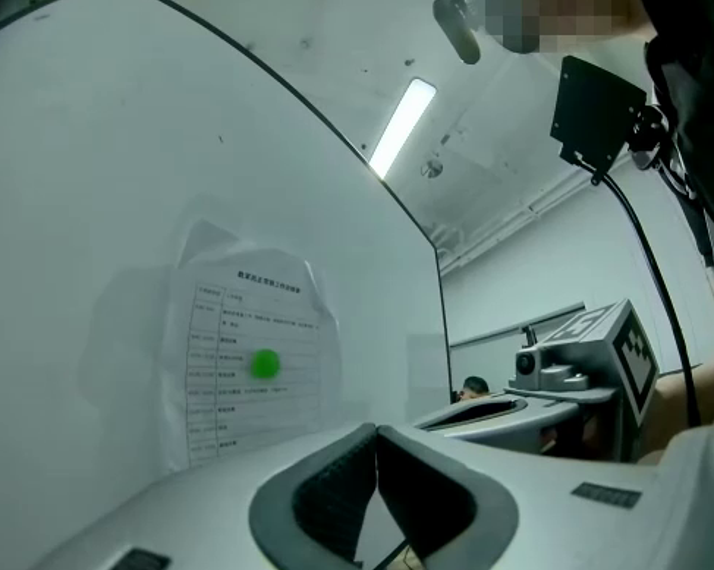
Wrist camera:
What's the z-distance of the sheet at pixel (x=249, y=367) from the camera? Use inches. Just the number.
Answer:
7.9
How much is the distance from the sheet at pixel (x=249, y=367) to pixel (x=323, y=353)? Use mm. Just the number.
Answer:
99
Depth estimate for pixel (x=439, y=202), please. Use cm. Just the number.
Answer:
282.0
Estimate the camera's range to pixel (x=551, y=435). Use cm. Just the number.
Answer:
7.2
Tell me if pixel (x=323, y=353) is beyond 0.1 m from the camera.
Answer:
Yes
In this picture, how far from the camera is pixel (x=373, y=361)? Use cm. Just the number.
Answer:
35.6
